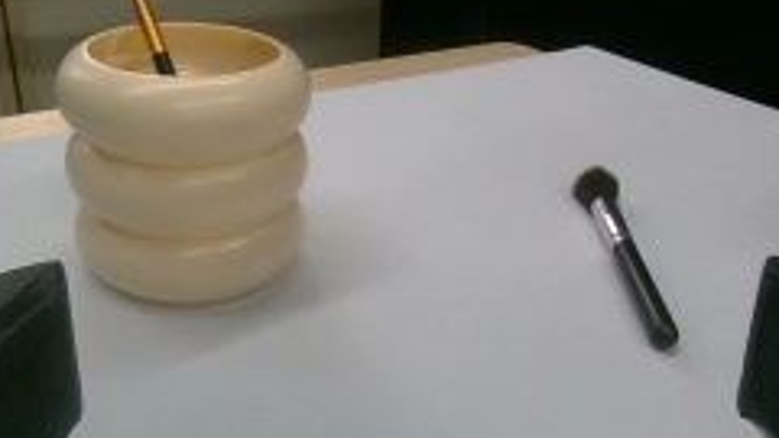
the cream ribbed holder aperture needed (mm)	97
the makeup brush located at 598,186 depth (from camera) (mm)	402
the cream ribbed holder depth value (mm)	262
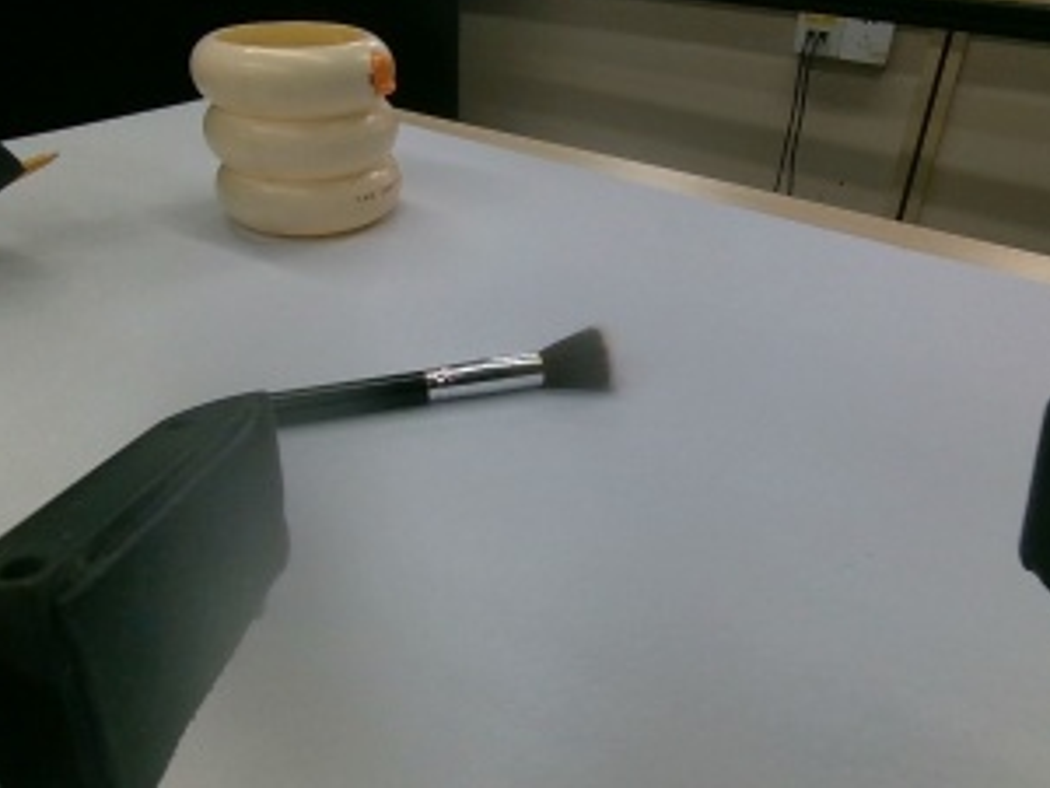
the makeup brush located at 572,362 depth (from camera) (mm)	303
the cream ribbed holder depth value (mm)	369
